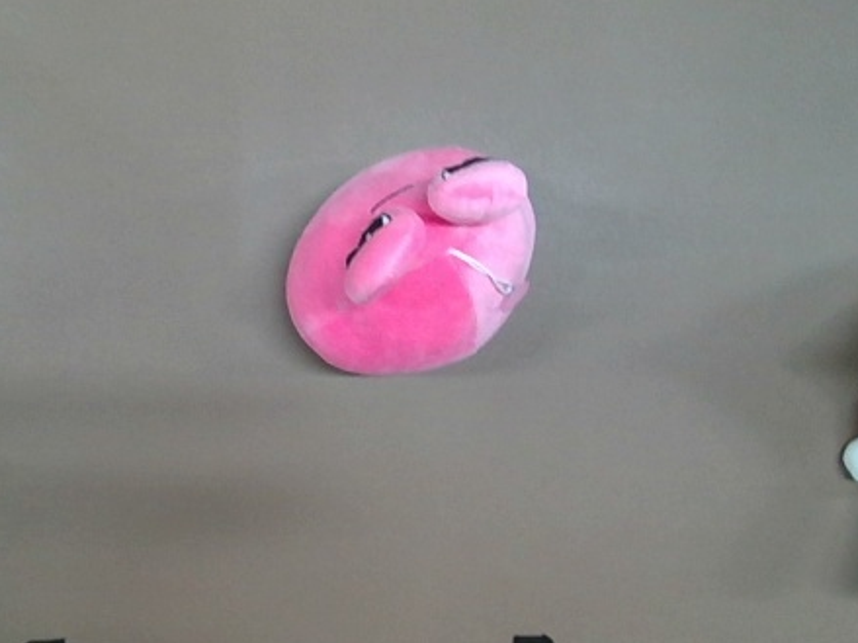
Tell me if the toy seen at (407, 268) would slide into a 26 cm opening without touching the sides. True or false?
True.
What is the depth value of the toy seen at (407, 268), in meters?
0.481 m.
